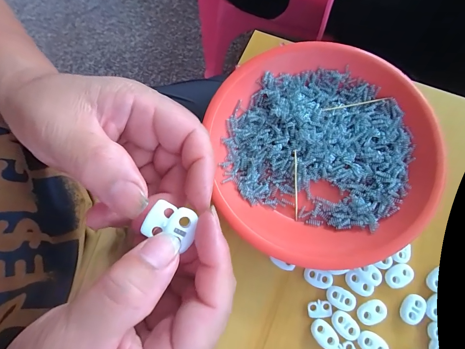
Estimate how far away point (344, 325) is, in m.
0.204
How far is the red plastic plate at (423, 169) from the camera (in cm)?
23.5
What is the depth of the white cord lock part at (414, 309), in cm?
20.9
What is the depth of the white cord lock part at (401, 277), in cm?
21.4
